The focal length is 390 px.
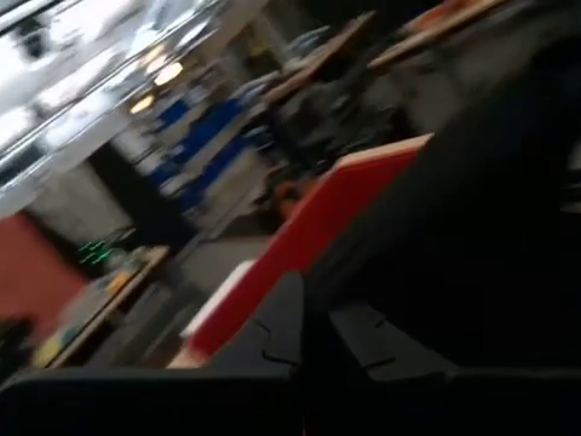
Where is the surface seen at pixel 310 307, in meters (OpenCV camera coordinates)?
(0.004, 0.020, 0.087)

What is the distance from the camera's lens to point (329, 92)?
12.114 ft

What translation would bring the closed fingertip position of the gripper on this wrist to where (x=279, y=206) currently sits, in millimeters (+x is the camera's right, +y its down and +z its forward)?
(-100, -110, 3030)

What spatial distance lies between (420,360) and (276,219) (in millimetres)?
3134

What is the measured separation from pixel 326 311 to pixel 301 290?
0.038 feet

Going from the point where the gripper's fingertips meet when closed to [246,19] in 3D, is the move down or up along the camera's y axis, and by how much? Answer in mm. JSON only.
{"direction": "up", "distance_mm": 2422}

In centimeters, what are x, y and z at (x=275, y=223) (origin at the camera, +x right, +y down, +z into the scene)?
(-12.8, 4.6, 324.4)

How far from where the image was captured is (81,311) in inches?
92.28

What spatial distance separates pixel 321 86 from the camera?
368.8 cm

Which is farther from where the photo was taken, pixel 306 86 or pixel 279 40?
pixel 279 40

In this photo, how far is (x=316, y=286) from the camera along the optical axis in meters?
0.092

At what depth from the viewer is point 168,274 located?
2.730 m

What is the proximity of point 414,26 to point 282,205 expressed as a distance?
5.557 ft

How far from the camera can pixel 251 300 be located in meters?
0.820

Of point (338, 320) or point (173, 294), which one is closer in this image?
point (338, 320)

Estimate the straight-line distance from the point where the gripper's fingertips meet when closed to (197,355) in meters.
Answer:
0.674

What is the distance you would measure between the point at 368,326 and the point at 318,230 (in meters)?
0.855

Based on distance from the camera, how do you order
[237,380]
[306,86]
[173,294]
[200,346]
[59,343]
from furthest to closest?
[306,86] > [173,294] > [59,343] > [200,346] > [237,380]

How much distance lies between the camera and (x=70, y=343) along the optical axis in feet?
7.278

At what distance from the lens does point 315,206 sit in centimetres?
93.0

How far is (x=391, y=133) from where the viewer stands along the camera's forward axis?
272.0 centimetres

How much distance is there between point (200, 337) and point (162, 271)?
195.1 centimetres

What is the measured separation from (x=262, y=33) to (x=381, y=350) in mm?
5182

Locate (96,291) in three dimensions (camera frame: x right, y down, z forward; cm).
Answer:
(-123.8, 46.8, 242.8)

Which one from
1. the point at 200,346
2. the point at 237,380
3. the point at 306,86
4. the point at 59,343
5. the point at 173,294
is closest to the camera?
the point at 237,380

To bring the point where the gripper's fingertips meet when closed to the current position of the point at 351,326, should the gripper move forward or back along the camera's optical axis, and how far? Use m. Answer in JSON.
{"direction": "back", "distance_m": 0.037}

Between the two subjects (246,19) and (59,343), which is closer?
(59,343)
